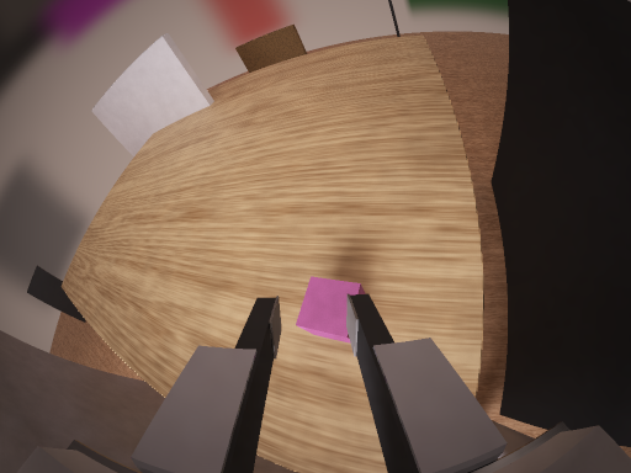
From the viewpoint of this photo, the block at 327,308 is 22.5 centimeters away.
In this photo, of the point at 377,171 and the point at 160,187, the one closer to the camera is the point at 377,171.
Straight-line distance, the point at 335,179 to the block at 327,308: 22.4 centimeters.
The camera sees the point at 285,117 at a depth of 56.2 centimeters.
